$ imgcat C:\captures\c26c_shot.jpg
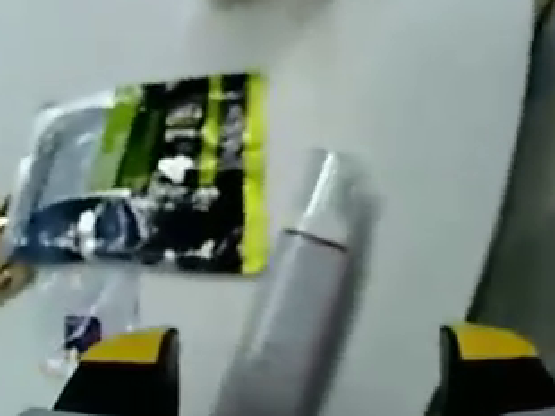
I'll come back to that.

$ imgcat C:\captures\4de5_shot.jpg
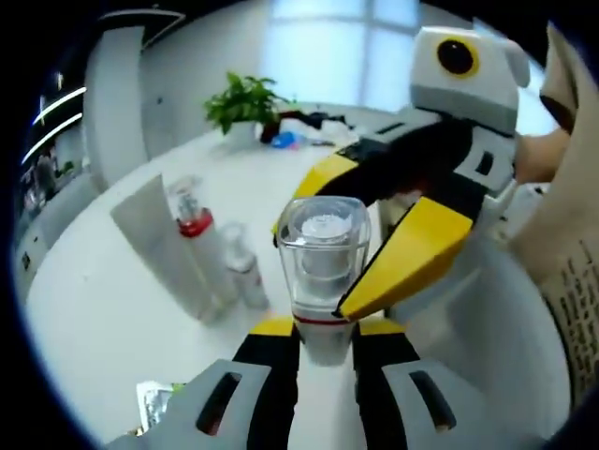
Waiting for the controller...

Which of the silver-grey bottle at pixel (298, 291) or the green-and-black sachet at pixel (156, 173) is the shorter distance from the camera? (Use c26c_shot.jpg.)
the silver-grey bottle
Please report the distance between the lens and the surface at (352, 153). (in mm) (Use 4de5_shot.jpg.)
87 mm
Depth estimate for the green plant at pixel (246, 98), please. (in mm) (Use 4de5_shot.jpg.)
688 mm
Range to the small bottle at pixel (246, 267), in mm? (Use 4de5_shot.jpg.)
181 mm
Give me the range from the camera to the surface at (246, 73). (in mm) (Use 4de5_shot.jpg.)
1588 mm
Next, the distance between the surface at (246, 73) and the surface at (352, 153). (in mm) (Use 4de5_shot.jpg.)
2417 mm
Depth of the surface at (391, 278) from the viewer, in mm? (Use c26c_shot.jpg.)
164 mm
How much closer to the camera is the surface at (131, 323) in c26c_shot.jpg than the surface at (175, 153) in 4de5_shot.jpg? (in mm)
666 mm
